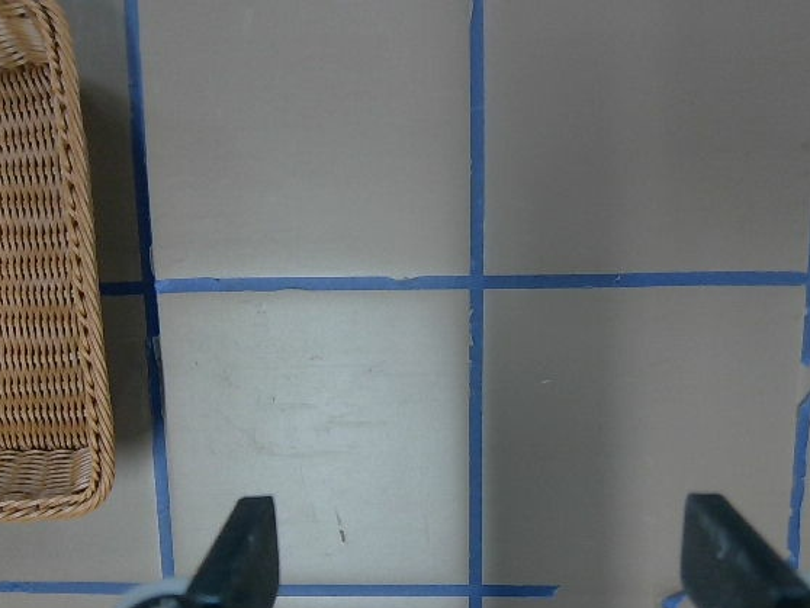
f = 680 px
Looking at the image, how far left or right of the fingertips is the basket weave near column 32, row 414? The side-to-side move that centers the gripper on the basket weave near column 32, row 414 is 30.4 cm left.
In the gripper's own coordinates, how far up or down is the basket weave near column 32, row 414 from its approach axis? The up/down offset of the basket weave near column 32, row 414 from the tool axis, in the gripper's frame, is 7.7 cm down.
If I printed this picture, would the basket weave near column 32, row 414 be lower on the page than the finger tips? No.
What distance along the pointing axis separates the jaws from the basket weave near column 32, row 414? Along where the gripper points, the separation between its tips and the basket weave near column 32, row 414 is 31.2 cm.
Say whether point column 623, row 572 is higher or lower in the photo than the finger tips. In the photo, point column 623, row 572 appears lower than the finger tips.
